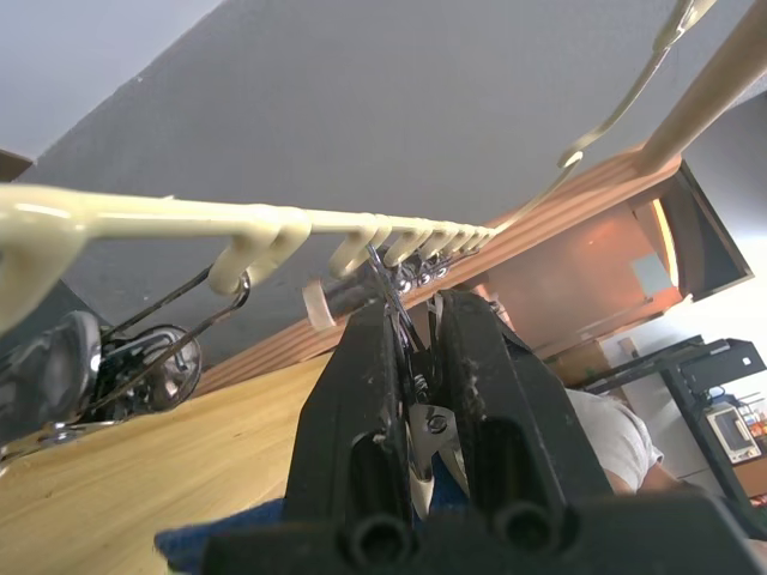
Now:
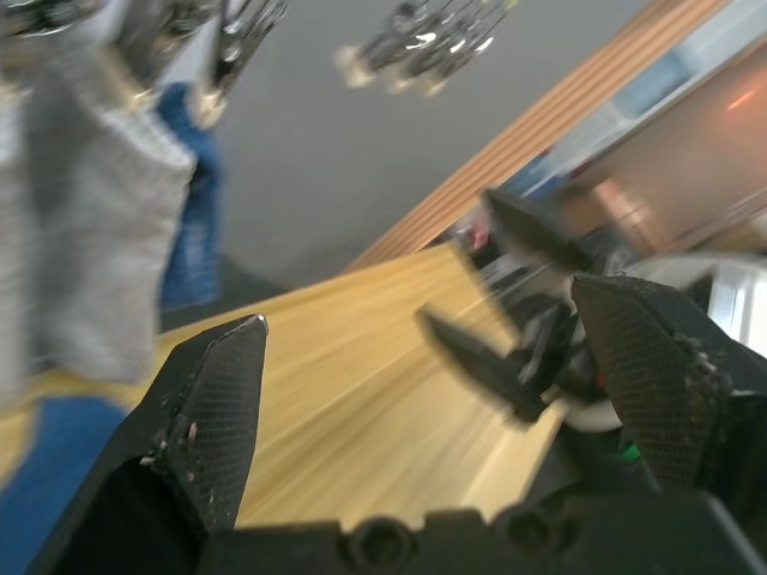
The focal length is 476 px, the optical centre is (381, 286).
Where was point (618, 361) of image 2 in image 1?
on the gripper
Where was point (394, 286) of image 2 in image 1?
[271, 404]
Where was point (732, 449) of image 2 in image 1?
on the gripper
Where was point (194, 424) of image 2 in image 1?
on the gripper
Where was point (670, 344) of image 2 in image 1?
on the gripper
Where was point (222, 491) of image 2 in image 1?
on the gripper
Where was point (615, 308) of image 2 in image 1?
on the gripper
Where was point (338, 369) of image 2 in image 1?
[188, 517]
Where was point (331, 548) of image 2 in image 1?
on the gripper
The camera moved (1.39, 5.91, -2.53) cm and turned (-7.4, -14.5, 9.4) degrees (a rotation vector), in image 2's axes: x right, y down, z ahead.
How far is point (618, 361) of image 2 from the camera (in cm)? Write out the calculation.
In image 1: it moves with the camera, so can't triangulate
Depth by eye ~ 9.1 cm
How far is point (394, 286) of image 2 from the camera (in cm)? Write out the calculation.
In image 1: (271, 404)
Lens distortion: small
Without the rotation = (271, 404) rotated by (7.4, 14.5, -9.4) degrees = (409, 345)
Disparity in y = 345 - 286 = 59 px
Pixels from centre = 345 - 286 = 59 px
Depth = (focal length * move down - pixels from centre * move ahead) / disparity = (476 * 5.91 - 59 * (-2.53)) / 59 = (2813.16 - (-149.27)) / 59 = 2962.43 / 59 = 50.2 cm
